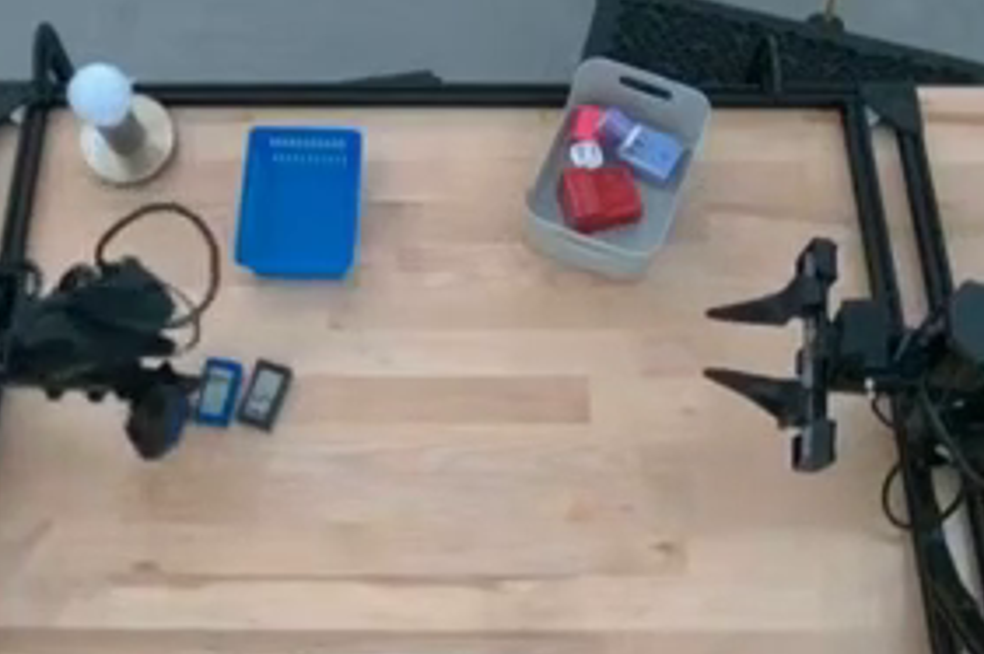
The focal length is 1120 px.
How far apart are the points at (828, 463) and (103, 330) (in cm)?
53.5
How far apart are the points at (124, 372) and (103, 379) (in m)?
0.018
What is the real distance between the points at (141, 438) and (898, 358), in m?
0.583
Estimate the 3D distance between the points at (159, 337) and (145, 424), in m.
0.125
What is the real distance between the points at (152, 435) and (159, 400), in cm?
2.7
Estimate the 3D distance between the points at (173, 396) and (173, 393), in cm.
0.4
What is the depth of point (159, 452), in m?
0.859
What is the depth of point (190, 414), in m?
0.854
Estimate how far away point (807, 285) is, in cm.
88.6
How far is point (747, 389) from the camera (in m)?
0.874
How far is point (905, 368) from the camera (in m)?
0.856
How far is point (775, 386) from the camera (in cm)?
86.4
